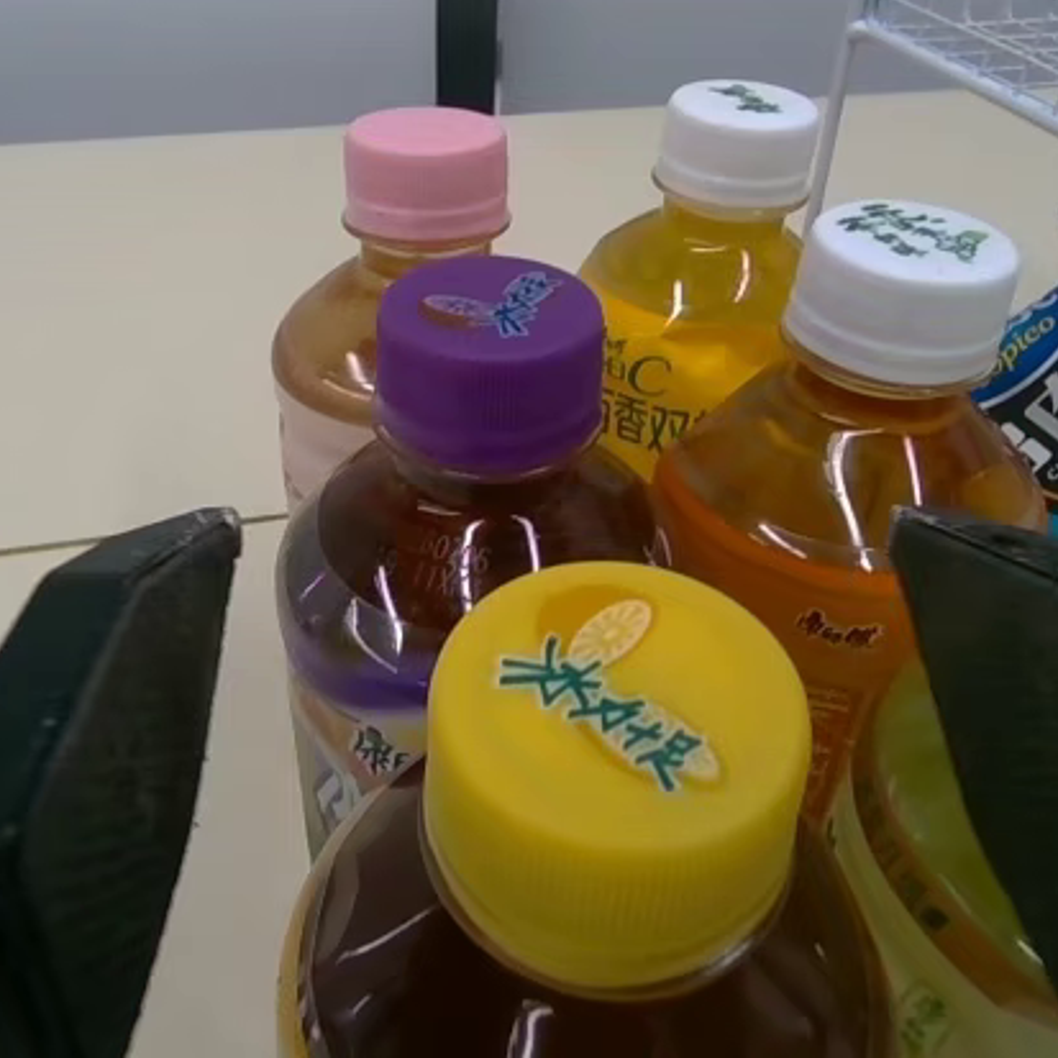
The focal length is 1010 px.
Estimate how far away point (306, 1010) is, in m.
0.09
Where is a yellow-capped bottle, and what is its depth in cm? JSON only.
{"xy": [692, 277], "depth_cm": 19.6}
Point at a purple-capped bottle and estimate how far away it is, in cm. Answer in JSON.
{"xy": [482, 488], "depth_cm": 13.1}
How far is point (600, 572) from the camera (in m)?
0.09
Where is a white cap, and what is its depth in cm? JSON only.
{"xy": [903, 295], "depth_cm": 13.2}
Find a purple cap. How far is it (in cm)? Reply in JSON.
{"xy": [488, 339], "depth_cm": 12.1}
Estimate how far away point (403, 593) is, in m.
0.13
